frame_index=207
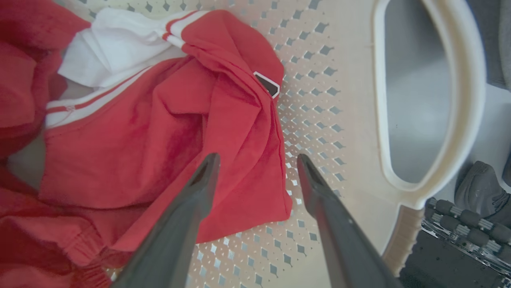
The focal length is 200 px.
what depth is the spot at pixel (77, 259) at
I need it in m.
It's about 0.117 metres away.
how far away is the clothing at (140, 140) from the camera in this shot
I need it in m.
0.154 metres, roughly.
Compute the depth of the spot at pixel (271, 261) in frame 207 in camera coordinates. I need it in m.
Maybe 0.155 metres.
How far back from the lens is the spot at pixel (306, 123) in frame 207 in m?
Roughly 0.169 metres from the viewpoint.
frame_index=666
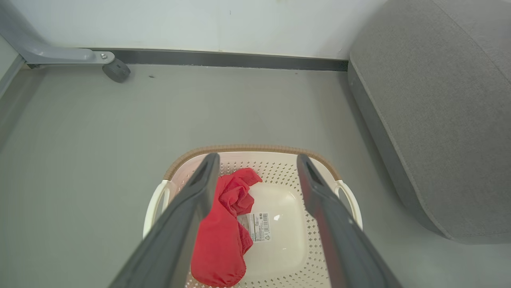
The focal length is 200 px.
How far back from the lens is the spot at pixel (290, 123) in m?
Estimated at 0.594 metres.
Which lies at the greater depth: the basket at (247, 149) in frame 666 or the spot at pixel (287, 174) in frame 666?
The spot at pixel (287, 174) in frame 666 is the farther one.
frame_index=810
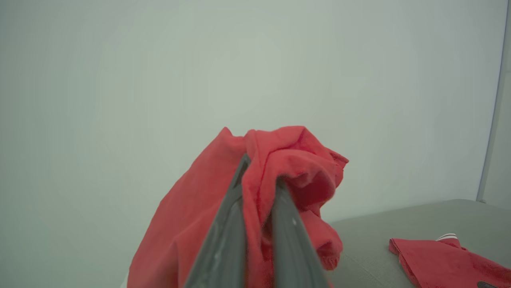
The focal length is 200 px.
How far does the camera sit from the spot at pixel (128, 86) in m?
Looks like 0.479 metres.
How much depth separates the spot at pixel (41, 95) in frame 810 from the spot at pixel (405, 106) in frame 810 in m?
0.394 metres behind.
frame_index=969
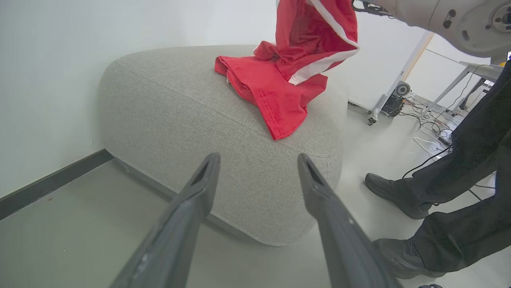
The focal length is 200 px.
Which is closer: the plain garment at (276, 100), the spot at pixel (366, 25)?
The closer one is the plain garment at (276, 100).
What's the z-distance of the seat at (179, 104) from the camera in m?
It's about 0.369 metres away.
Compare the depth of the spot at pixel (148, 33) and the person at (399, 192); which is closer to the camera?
That would be the spot at pixel (148, 33).
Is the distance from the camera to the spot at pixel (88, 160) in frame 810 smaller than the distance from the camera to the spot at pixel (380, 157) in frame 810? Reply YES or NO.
YES
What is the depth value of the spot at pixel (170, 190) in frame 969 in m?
Close to 0.454 metres.
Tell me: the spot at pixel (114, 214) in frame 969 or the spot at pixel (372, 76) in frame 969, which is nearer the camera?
The spot at pixel (114, 214) in frame 969 sits closer.
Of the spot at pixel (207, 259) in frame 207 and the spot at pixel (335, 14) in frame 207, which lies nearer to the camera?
The nearer one is the spot at pixel (335, 14) in frame 207.
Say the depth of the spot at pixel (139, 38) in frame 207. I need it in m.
Roughly 0.167 metres from the viewpoint.
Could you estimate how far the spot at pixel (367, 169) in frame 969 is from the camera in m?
Depth: 1.013 metres.
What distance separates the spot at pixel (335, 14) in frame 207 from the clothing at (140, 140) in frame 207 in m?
~0.165 metres
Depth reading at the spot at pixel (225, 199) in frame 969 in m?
0.404 metres, roughly.
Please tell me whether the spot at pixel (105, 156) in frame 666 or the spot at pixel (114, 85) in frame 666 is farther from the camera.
The spot at pixel (114, 85) in frame 666 is more distant.
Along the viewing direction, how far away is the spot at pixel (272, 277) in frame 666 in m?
Approximately 0.391 metres.
